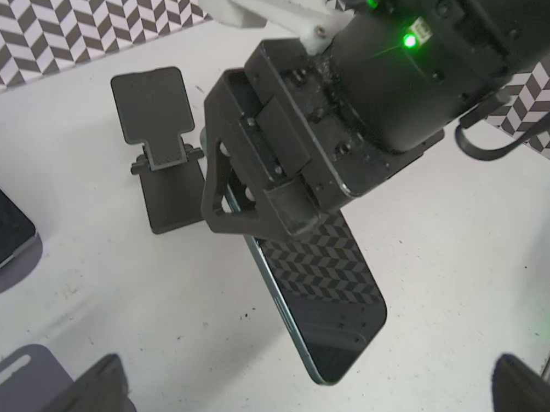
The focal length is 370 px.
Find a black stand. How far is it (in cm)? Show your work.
Pixel: (152, 102)
Opposite edges: (142, 73), (184, 225)
Apparent span = sqrt((184 - 142)^2 + (225 - 73)^2) = 158 px
Physical span ≈ 15.9 cm
Distance from the camera = focal length * physical span / apparent span = 370 * 15.9 / 158 = 37.2 cm
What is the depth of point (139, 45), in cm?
62.9
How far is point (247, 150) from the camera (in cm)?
14.4
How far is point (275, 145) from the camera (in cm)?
14.1
